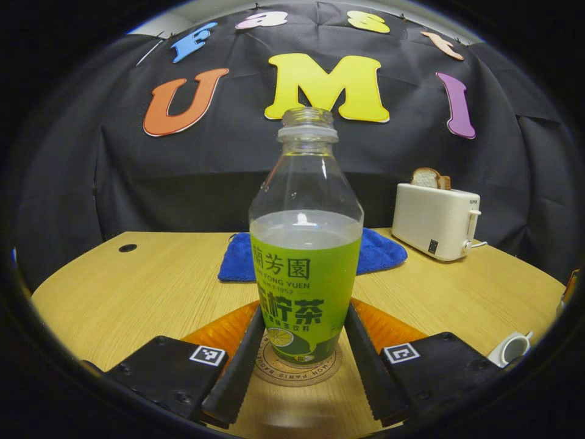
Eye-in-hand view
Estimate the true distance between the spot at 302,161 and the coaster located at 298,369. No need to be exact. 17 centimetres
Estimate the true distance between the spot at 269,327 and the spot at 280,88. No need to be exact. 57 centimetres
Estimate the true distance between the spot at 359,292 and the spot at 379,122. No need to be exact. 47 centimetres
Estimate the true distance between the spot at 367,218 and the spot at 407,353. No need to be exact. 47 centimetres
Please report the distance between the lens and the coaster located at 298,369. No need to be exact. 11 centimetres
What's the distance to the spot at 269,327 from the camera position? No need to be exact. 11 centimetres
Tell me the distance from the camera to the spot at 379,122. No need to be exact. 42 centimetres
